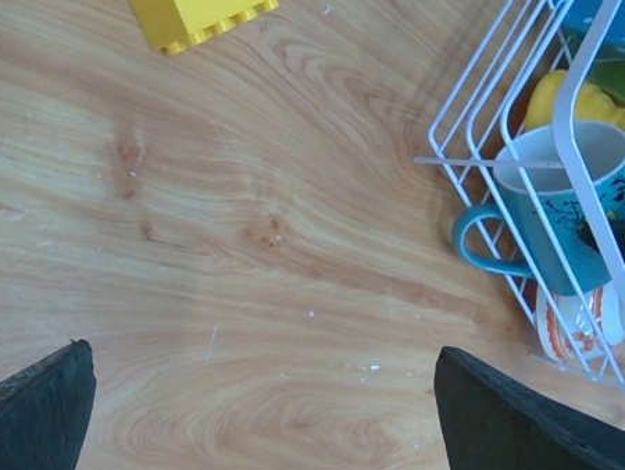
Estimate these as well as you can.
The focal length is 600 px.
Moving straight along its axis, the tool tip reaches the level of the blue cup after 22 centimetres.
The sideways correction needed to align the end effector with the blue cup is 21 centimetres to the right.
